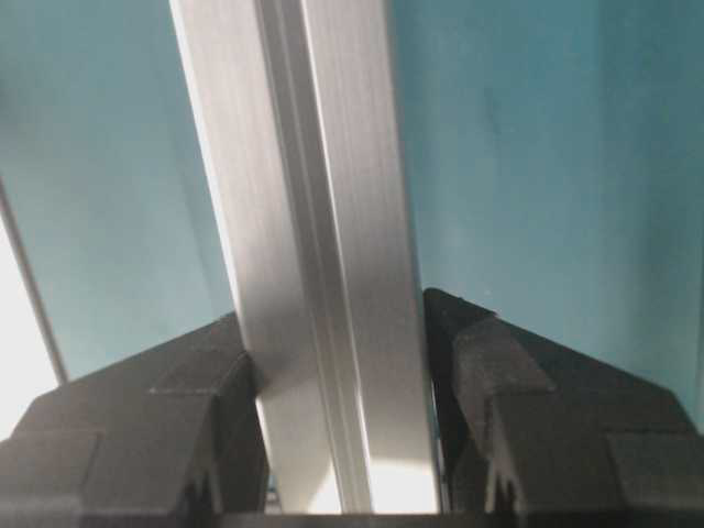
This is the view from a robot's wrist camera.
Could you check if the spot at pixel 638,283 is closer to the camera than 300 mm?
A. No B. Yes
A. No

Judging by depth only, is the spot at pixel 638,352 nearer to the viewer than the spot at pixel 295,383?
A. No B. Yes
A. No

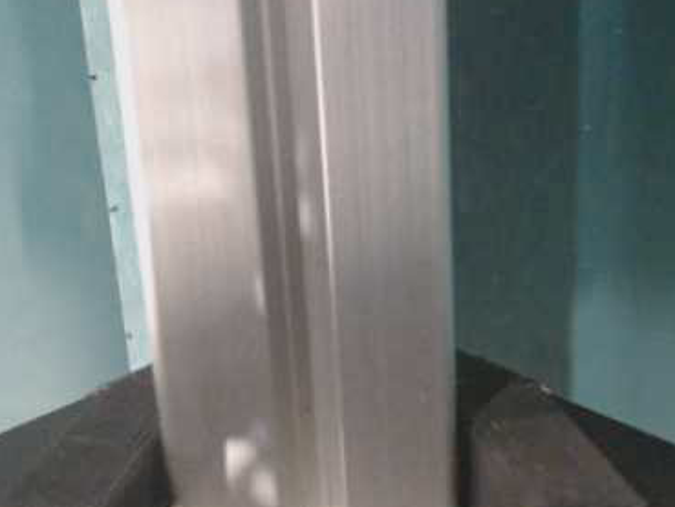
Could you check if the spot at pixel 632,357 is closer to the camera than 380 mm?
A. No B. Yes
B. Yes

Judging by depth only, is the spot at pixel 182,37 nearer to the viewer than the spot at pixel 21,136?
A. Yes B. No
A. Yes

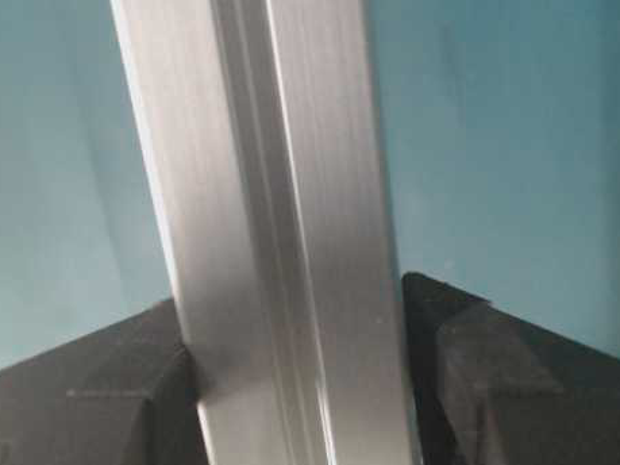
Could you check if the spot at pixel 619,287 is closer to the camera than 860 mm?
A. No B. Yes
B. Yes

